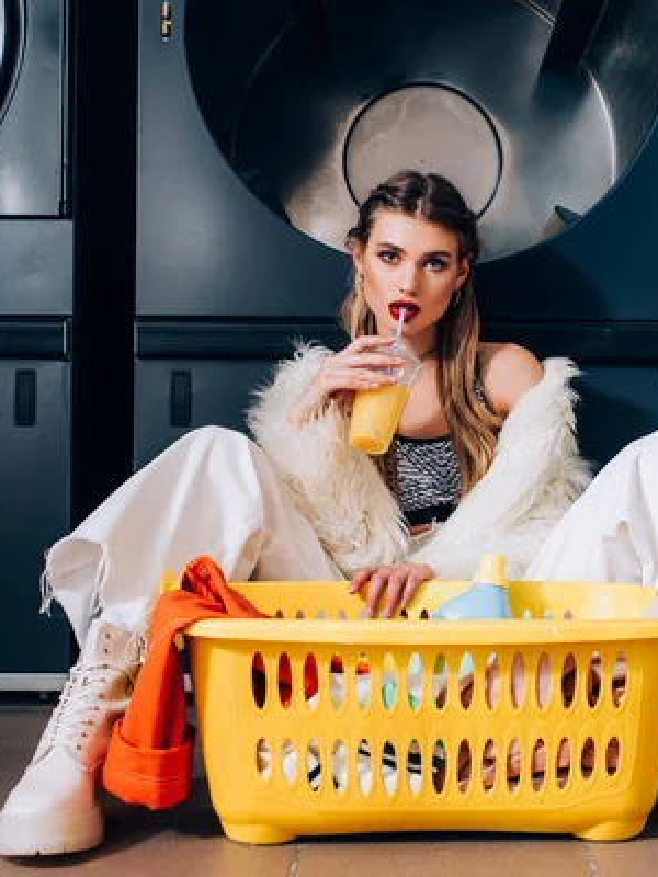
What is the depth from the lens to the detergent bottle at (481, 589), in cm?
123.7
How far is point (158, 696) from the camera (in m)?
1.077
